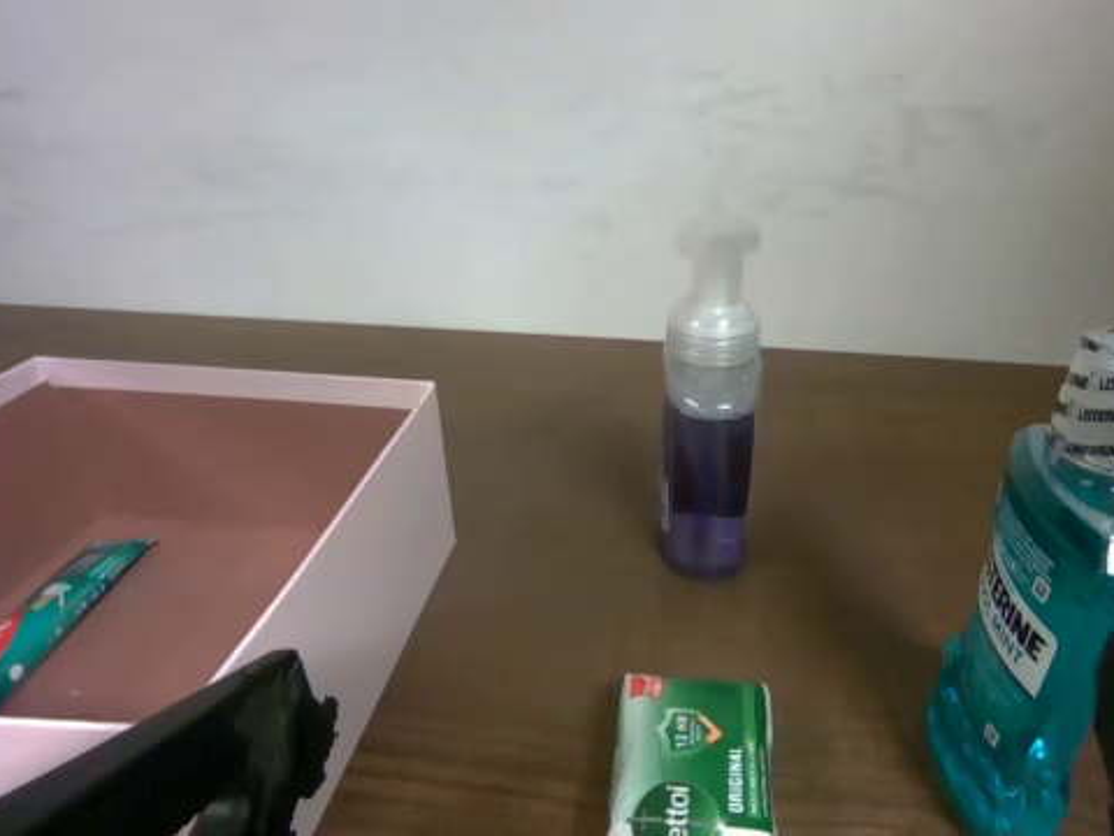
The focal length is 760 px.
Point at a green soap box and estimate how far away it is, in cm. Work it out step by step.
Position in the image: (692, 755)
Endpoints: (616, 754), (769, 754)
Apparent span = 769 - 616 = 153 px
Real span: about 5.1 cm
Depth = focal length * real span / apparent span = 760 * 5.1 / 153 = 25.3 cm
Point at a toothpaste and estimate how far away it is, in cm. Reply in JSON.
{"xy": [42, 616], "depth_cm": 31.4}
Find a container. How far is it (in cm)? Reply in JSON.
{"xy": [379, 535], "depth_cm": 28.9}
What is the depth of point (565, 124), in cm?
56.1
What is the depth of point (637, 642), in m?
0.334
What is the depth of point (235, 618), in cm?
33.3
